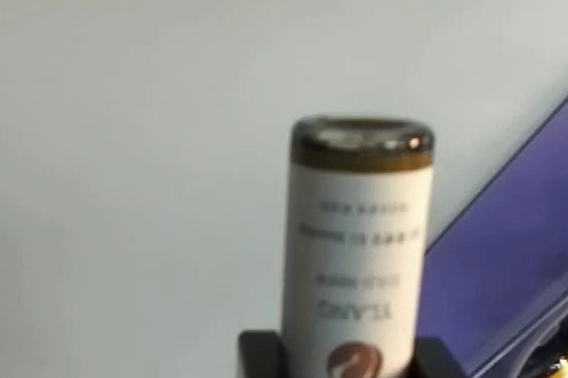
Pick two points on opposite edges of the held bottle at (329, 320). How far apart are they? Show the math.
Physical size ≈ 2.3 cm
Endpoints: (282, 317), (416, 328)
Size in the image = √((416 − 282)² + (328 − 317)²) = 134 px
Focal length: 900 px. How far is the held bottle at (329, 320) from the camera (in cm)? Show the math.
Distance from the camera = focal length × physical size ÷ size in the image = 900 × 2.3 ÷ 134 = 15.4 cm
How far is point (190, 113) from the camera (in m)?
0.30
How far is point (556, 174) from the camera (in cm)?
29.5
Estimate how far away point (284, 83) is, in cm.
29.9
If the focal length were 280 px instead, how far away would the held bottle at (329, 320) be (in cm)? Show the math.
Distance from the camera = focal length × physical size ÷ size in the image = 280 × 2.3 ÷ 134 = 4.8 cm
